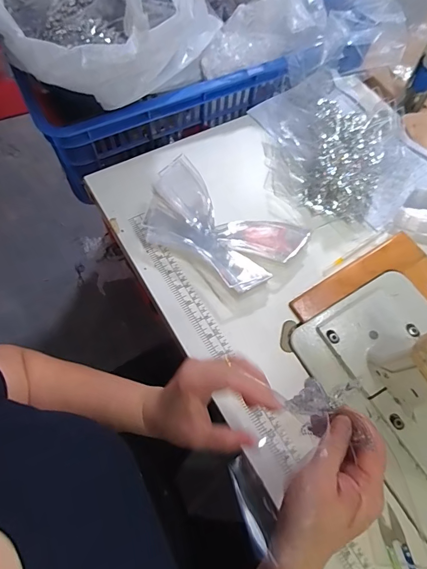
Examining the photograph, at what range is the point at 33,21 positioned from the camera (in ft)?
1.706

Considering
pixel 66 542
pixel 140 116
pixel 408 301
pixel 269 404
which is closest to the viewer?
pixel 66 542

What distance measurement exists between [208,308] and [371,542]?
0.301 meters

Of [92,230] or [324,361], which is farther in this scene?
[92,230]

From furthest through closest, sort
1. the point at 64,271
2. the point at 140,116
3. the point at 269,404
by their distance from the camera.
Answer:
the point at 64,271 > the point at 140,116 > the point at 269,404

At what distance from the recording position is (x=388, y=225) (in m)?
0.549

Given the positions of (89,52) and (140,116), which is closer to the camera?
(89,52)

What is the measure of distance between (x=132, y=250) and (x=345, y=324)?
292mm

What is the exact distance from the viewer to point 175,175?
21.41 inches

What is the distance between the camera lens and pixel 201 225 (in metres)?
0.524

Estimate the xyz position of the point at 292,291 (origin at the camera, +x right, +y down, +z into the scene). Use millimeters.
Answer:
(103, 9, 498)

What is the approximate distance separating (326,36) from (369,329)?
475mm

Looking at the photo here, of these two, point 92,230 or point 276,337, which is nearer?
point 276,337

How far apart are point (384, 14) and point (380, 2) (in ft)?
0.072

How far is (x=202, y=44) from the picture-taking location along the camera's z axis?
1.970 feet

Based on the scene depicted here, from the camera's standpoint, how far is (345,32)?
613 millimetres

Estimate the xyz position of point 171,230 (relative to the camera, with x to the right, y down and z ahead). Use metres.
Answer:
(-0.057, -0.074, 0.515)

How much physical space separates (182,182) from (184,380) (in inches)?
12.10

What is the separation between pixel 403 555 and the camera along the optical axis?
37.8cm

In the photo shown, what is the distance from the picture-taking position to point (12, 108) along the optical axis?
1628mm

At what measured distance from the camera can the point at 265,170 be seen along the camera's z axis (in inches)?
23.03

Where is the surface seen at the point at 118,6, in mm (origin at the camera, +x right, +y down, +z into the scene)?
(-132, -385, 525)

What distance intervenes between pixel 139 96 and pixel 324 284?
1.197 feet
